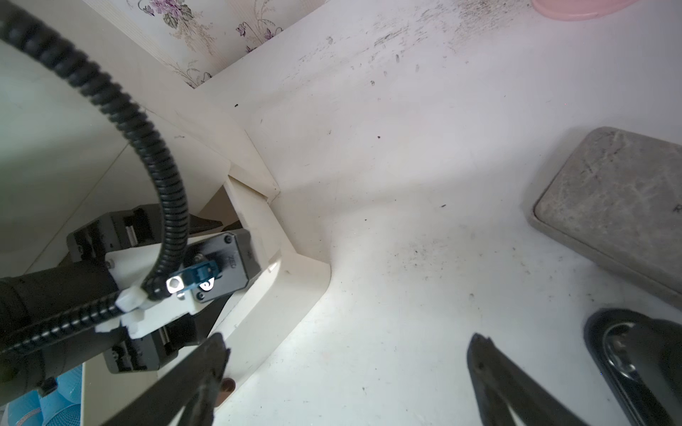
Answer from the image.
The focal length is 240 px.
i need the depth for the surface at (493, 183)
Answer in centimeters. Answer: It's roughly 20 centimeters from the lens.
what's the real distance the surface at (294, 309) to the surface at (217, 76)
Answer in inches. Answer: I get 20 inches.
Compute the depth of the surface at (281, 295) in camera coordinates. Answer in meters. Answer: I'd estimate 0.19 meters.
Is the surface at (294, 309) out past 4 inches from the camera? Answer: yep
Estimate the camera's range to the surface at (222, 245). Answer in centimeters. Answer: I'd say 15 centimeters.
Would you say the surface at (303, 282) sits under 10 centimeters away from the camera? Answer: nope
